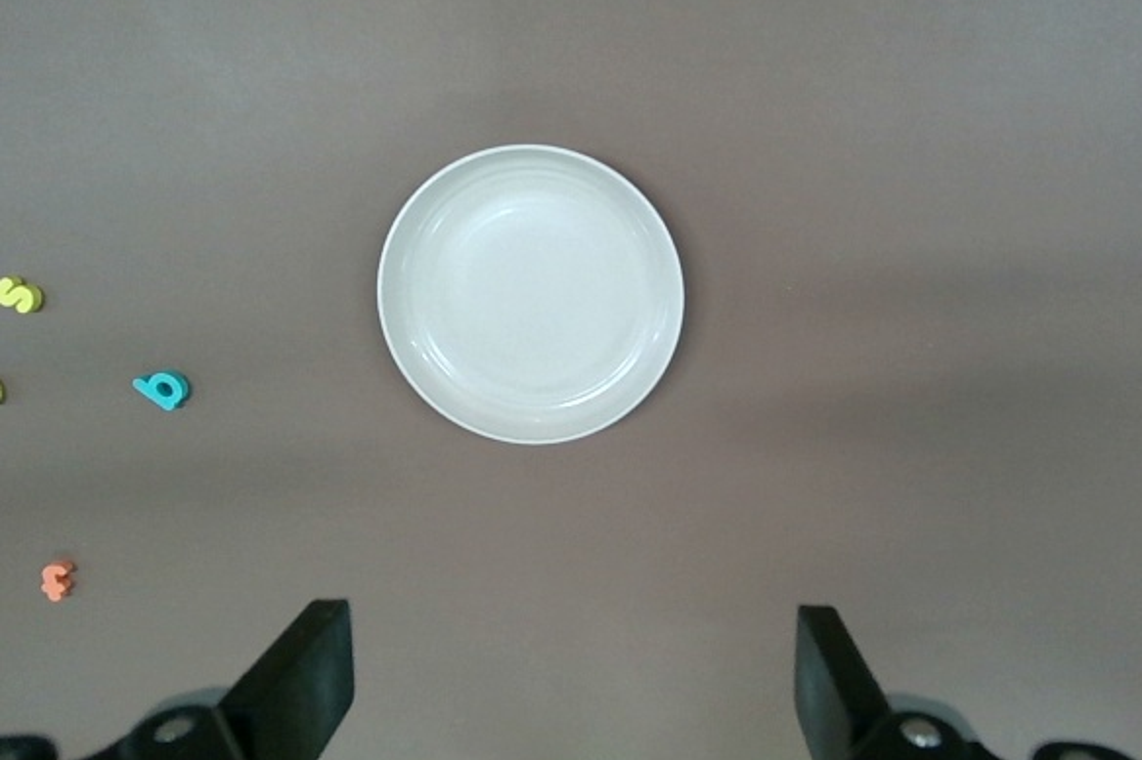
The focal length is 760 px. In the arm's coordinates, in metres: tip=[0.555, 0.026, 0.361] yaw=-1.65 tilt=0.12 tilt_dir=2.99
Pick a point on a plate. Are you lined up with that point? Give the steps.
Plate: at (532, 270)
Going straight down, the gripper lands at: (613, 309)
Error right in the picture ≈ -0.053 m
Error up in the picture ≈ 0.027 m
Picture right, in the arm's axes = (cos(yaw), sin(yaw)) = (cos(-1.65), sin(-1.65)) = (-0.079, -0.997)
Picture up, in the arm's axes = (-sin(yaw), cos(yaw)) = (0.997, -0.079)
Move = error right · picture right + error up · picture up = -0.053 · (-0.079, -0.997) + 0.027 · (0.997, -0.079) = (0.031, 0.051) m
New position = tip + move = (0.555, 0.026) + (0.031, 0.051) = (0.586, 0.077) m
Length of the move = √(0.031² + 0.051²) = 0.060 m
Lined up (within 0.02 m)? 0.060 ≥ 0.02, so no
